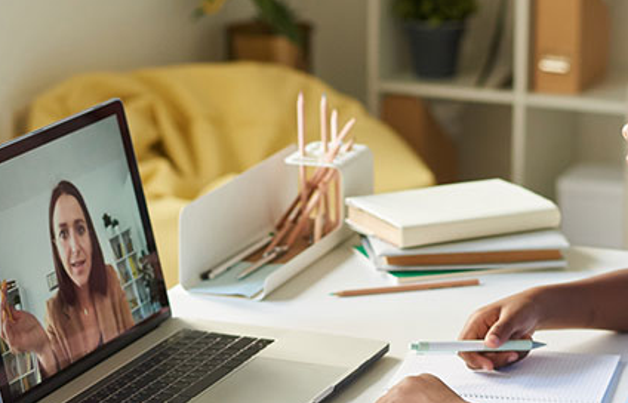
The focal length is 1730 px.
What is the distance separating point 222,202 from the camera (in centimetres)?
206

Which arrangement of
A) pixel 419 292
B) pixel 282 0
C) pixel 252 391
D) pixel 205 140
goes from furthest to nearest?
pixel 282 0 → pixel 205 140 → pixel 419 292 → pixel 252 391

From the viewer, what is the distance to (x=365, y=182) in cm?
231

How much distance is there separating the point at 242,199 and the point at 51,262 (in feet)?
1.60

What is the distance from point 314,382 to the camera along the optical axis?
170 centimetres

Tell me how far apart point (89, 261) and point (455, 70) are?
2816mm

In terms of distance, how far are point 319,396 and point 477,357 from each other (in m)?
0.19

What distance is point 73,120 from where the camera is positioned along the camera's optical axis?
5.62 feet

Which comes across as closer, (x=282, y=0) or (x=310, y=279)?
(x=310, y=279)

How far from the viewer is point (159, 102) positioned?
3789mm

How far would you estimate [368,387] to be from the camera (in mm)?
1732

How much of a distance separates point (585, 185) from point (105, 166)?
2670mm

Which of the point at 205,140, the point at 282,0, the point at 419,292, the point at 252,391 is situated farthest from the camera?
the point at 282,0

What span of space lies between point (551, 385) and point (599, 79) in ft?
9.20

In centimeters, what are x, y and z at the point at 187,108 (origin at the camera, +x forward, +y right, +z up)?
(381, -28, 20)

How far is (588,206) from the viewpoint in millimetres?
4289

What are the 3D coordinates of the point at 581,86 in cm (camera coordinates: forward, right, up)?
(426, 66, 28)

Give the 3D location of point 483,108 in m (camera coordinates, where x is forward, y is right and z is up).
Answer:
(4.69, 0.46, 0.25)

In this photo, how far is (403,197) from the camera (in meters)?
2.21

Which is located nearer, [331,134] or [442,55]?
[331,134]

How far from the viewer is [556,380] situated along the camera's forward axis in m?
1.72

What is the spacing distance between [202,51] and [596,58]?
1000 millimetres

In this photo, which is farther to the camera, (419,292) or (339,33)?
(339,33)
